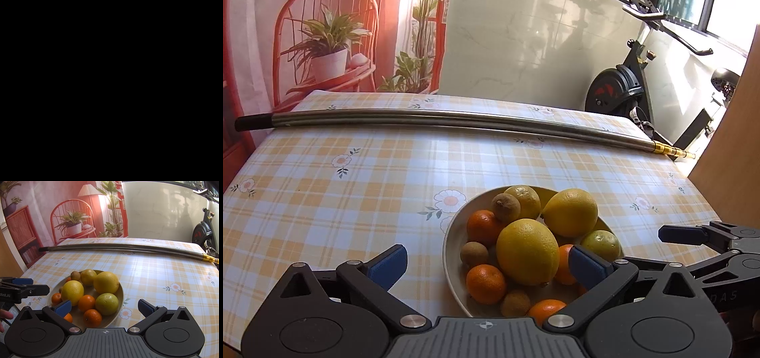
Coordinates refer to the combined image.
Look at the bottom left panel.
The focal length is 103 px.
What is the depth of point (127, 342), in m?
0.05
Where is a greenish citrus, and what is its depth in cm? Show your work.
Location: (106, 302)
Edge pixels: (98, 295), (115, 311)
Apparent size = sqrt((115 - 98)^2 + (311 - 295)^2) = 23 px
True size: about 4.6 cm
Distance = focal length * true size / apparent size = 103 * 4.6 / 23 = 20.6 cm
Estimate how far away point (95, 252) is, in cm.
43.6
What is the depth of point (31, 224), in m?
0.55
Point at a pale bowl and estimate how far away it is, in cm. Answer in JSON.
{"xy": [121, 290], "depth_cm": 22.5}
